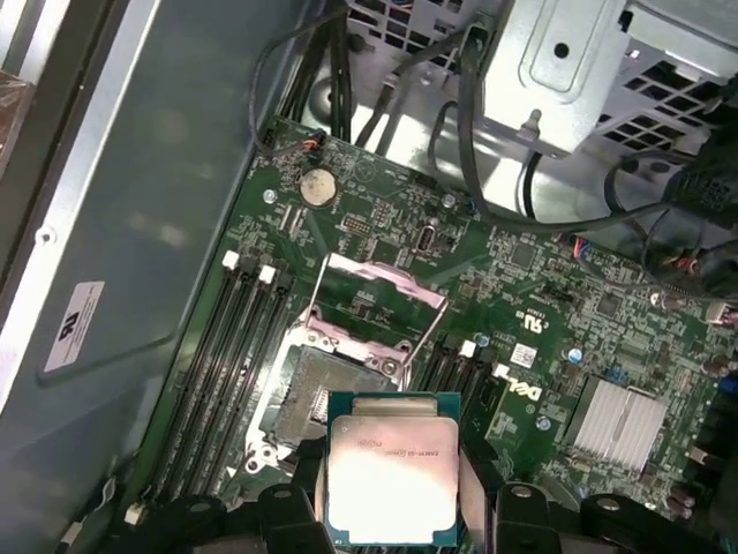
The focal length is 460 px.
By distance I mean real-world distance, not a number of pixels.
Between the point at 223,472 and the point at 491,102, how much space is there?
0.237m

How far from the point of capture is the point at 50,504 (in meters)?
0.182

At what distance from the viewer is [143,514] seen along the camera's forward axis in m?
0.247

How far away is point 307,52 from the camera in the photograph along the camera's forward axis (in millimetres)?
269

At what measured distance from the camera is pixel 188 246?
8.59 inches

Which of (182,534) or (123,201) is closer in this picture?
(182,534)

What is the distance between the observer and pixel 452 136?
27.3 centimetres

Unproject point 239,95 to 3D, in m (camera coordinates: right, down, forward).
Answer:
(-0.058, -0.084, 0.204)

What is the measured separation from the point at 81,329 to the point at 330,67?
0.658 feet

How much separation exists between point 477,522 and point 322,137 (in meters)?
0.193

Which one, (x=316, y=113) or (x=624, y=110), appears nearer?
(x=624, y=110)

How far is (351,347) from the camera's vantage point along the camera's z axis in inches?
9.96

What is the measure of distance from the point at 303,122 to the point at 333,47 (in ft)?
0.148

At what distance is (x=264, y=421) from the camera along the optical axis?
25.9 cm

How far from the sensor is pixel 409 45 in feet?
0.835

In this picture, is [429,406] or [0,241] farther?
[429,406]

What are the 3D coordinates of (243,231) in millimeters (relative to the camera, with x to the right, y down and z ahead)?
(-70, -29, 257)

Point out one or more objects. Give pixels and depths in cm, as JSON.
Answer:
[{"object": "cpu", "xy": [392, 468], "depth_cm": 14.6}, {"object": "open socket", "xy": [316, 391], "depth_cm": 25.7}]
